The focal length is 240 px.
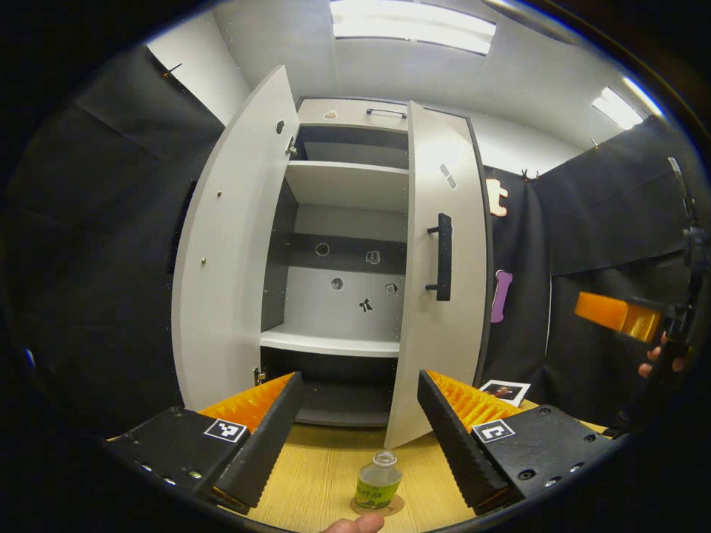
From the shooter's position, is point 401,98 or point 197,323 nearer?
point 197,323

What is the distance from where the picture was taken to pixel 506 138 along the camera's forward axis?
1375 millimetres

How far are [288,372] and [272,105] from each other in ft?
2.597

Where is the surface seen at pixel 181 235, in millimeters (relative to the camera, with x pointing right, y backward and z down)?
(-181, -199, -37)

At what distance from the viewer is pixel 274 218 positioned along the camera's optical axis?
0.518 metres

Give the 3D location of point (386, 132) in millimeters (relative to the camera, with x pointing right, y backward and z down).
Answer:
(77, -538, -401)

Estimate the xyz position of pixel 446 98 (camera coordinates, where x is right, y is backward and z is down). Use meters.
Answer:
(0.793, -1.527, -1.741)

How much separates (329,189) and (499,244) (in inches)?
34.50

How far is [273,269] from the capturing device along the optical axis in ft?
1.838

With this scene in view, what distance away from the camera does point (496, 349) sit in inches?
37.33

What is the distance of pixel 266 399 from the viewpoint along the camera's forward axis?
0.102 metres

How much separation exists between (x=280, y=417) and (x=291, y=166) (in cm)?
55.2

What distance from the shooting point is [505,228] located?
102.8cm

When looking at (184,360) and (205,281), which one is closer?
(184,360)

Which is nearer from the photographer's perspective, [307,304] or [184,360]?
[184,360]

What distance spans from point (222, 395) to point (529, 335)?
1303mm

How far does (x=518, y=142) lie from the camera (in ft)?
4.496

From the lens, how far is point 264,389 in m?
0.112

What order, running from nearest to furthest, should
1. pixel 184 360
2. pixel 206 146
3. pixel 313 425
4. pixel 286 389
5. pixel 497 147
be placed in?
pixel 286 389 < pixel 184 360 < pixel 313 425 < pixel 206 146 < pixel 497 147

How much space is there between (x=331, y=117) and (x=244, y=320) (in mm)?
592

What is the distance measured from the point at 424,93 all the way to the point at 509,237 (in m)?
1.741

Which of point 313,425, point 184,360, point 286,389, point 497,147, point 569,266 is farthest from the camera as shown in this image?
point 497,147

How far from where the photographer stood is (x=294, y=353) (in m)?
0.673
